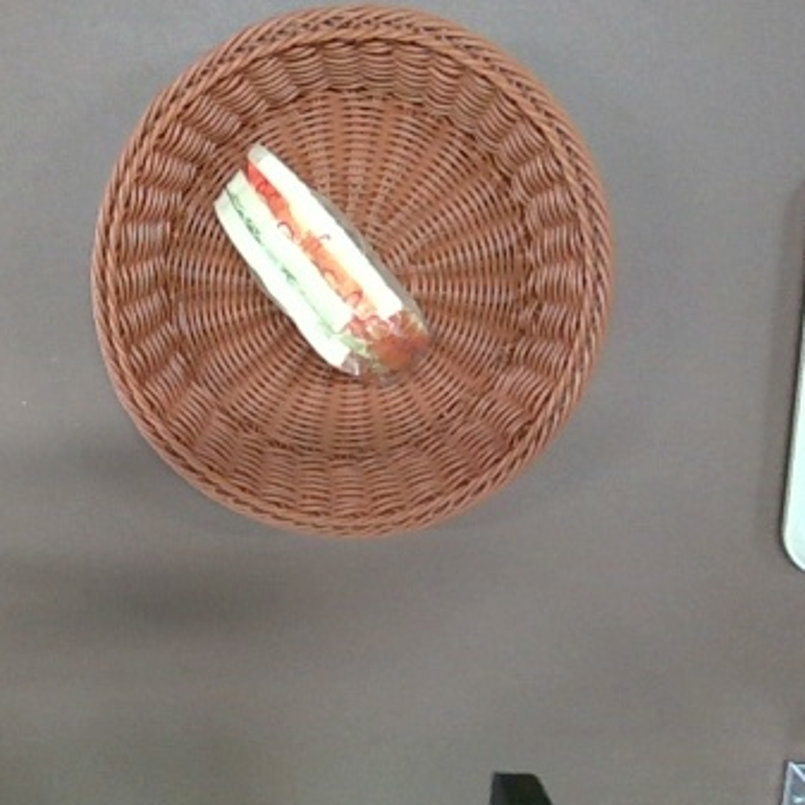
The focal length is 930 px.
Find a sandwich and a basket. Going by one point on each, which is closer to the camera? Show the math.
Sandwich: at (321, 263), depth ≈ 47.6 cm
Basket: at (168, 347), depth ≈ 56.9 cm
Comparison: 47.6 < 56.9
Closer to the camera: sandwich
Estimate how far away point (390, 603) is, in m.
0.63
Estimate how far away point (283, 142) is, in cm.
54.1
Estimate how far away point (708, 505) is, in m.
0.61
